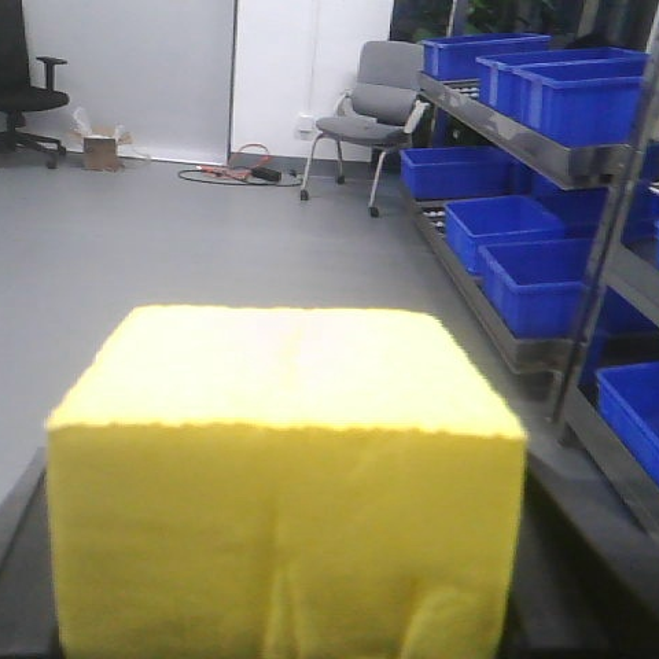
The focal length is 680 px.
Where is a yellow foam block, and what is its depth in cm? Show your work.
Pixel: (286, 413)
Opposite edges: (48, 481), (523, 481)
Span in the image = 523 − 48 = 475 px
Real span ≈ 5.2 cm
Distance = focal length × real span / span in the image = 680 × 5.2 / 475 = 7.4 cm
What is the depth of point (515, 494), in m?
0.08
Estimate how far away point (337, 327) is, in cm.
10.0
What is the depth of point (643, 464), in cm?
152.1
